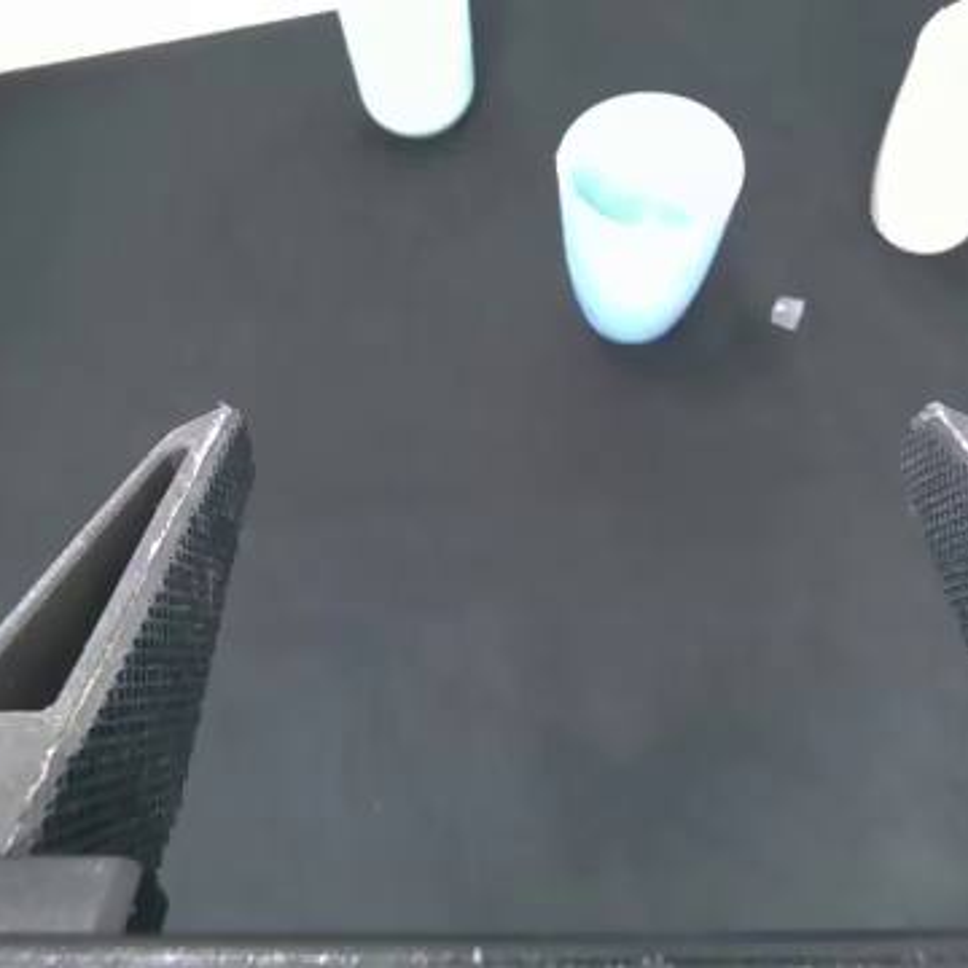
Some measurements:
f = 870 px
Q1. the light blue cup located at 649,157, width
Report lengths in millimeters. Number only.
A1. 69

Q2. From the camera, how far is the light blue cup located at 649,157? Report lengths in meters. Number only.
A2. 0.400

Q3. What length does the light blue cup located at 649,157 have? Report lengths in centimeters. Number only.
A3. 11.4

